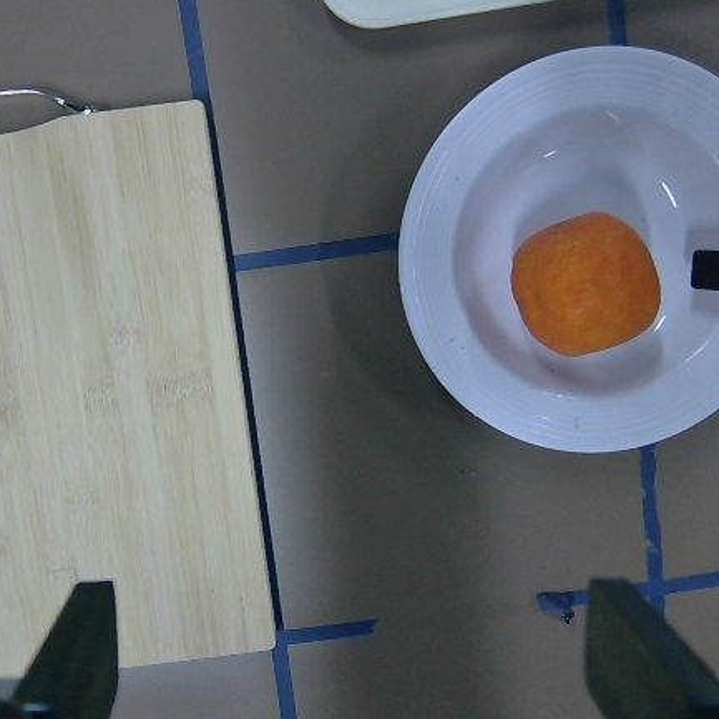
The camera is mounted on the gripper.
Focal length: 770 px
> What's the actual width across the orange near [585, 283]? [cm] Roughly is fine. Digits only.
7
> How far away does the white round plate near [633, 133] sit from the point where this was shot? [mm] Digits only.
431
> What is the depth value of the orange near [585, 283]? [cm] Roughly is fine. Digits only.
40
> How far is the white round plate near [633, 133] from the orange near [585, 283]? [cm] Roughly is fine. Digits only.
10
